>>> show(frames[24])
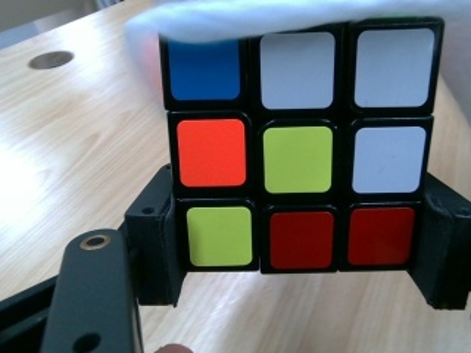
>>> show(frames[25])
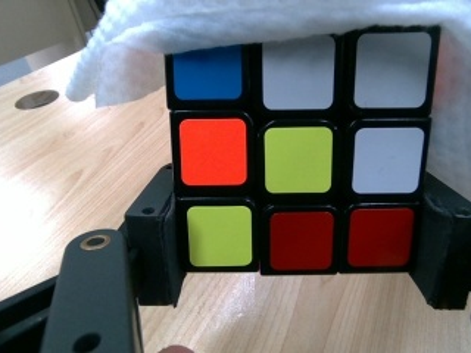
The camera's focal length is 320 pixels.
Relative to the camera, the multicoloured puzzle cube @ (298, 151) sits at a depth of 3.0 inches.
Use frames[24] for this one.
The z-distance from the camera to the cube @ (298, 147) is 3.0 inches.
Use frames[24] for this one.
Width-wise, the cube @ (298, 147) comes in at 0.6 inches.
